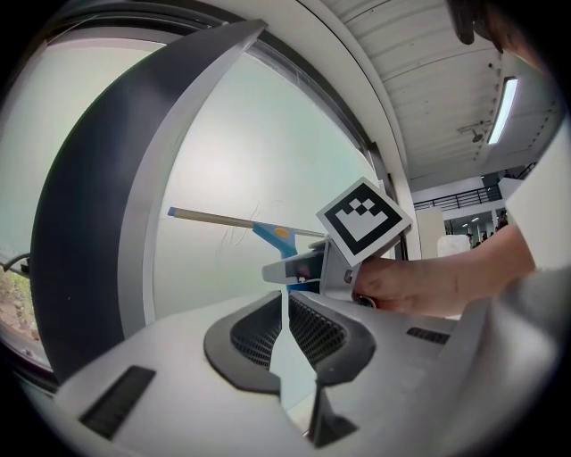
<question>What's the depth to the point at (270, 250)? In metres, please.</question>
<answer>The depth is 0.251 m.</answer>
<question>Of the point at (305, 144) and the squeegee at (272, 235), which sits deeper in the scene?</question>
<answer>The more distant is the point at (305, 144).</answer>
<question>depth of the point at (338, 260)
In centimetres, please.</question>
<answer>Its depth is about 11.6 cm.</answer>
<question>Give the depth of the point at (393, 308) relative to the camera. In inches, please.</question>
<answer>The point at (393, 308) sits about 4.0 in away.</answer>
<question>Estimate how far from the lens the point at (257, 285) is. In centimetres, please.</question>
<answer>Roughly 22.1 cm.</answer>
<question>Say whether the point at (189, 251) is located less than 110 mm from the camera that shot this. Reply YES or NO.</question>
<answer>NO.</answer>
